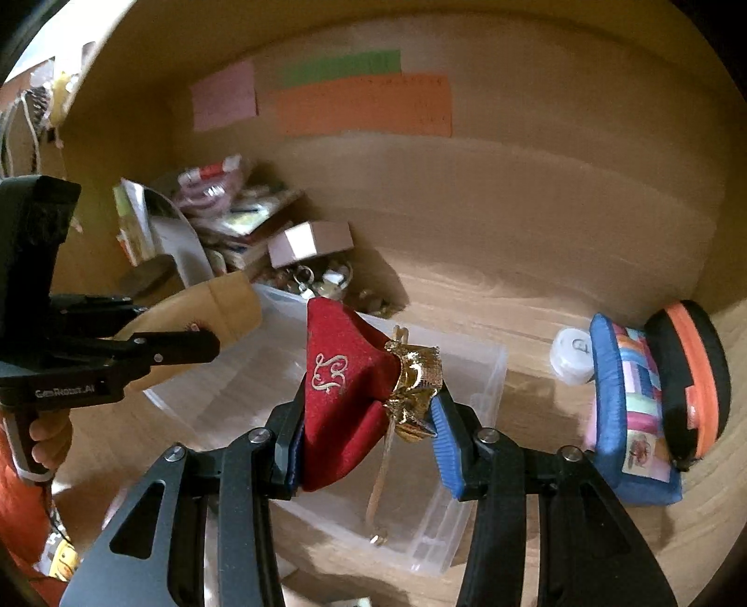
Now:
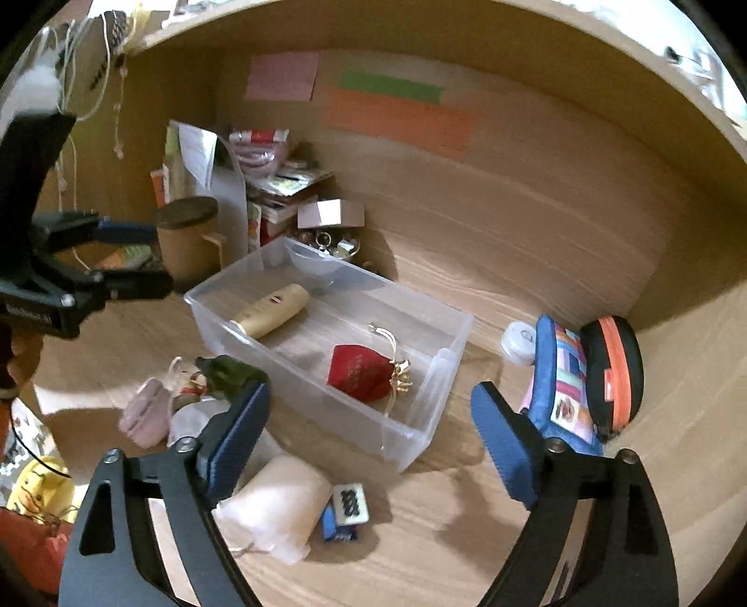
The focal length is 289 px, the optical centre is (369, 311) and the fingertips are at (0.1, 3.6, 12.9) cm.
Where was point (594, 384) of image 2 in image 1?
[673, 407]
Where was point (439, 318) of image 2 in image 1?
[465, 351]
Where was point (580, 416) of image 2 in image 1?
[657, 452]
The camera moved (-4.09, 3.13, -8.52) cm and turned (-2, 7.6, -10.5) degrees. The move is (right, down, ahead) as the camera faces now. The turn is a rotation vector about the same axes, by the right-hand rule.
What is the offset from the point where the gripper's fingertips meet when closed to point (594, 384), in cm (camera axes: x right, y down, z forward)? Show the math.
In image 1: (673, 407)
Lens distortion: too large to triangulate
Depth ≈ 23.5 cm
Right of the camera ≈ 24.5 cm
Down from the camera ≈ 8.0 cm
Offset = (right, down, depth) - fingertips = (24.5, 8.0, 23.5) - (0.1, 3.6, 12.9) = (24.4, 4.4, 10.6) cm
Is that point where the fingertips would close? no
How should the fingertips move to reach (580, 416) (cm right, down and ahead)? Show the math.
In image 1: (657, 452)
Lens distortion: too large to triangulate
Depth ≈ 23.4 cm
Right of the camera ≈ 22.8 cm
Down from the camera ≈ 11.4 cm
Offset = (right, down, depth) - fingertips = (22.8, 11.4, 23.4) - (0.1, 3.6, 12.9) = (22.7, 7.8, 10.5) cm
Is that point where the fingertips would close? no
